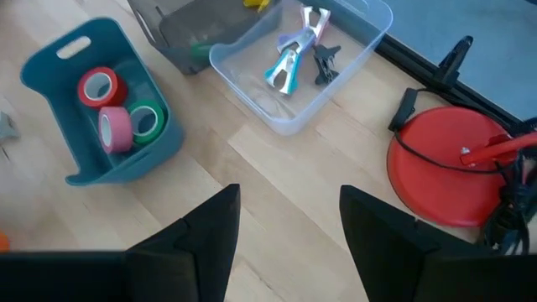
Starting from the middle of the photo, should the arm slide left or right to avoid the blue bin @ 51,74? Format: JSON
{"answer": "right"}
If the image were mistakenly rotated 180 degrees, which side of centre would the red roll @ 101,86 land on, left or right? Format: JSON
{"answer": "right"}
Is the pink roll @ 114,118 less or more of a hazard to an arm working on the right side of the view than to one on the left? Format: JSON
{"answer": "less"}
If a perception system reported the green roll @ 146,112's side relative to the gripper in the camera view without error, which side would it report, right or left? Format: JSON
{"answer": "left"}
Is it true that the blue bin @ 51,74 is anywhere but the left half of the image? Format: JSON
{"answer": "no"}
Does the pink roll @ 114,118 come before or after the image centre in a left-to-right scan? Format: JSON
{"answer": "before"}
